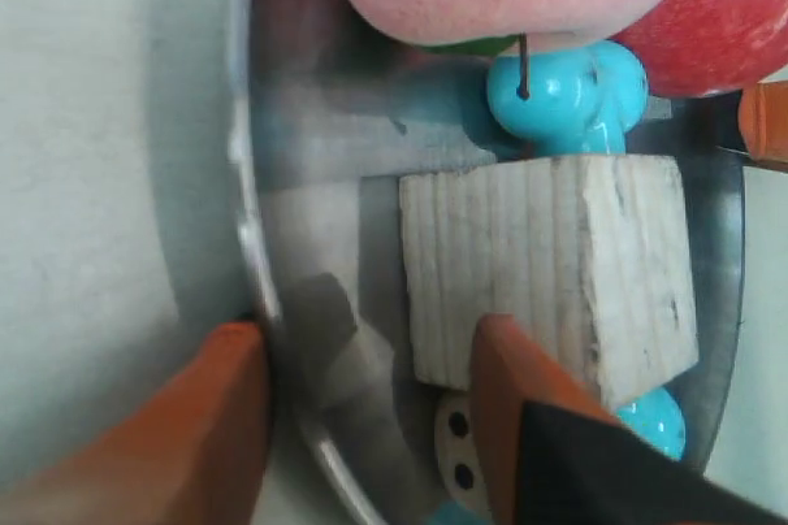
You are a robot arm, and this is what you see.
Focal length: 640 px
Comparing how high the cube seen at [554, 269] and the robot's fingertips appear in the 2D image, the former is higher.
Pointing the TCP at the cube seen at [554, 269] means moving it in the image up.
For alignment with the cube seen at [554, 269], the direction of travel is right.
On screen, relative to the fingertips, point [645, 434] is lower.
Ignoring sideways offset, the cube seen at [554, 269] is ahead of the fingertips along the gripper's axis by 0.009 meters.
